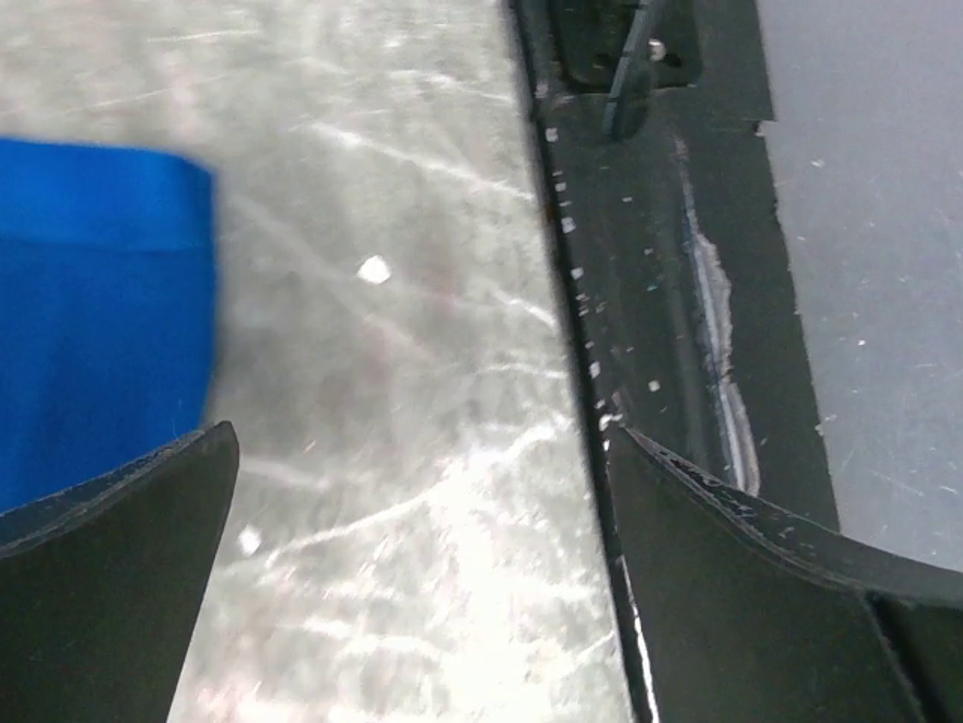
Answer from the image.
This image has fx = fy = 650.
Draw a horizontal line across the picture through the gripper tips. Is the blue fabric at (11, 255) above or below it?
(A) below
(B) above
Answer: B
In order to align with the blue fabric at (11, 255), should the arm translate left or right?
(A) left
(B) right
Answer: A
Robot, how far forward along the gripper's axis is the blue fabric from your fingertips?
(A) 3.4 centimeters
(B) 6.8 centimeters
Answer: B
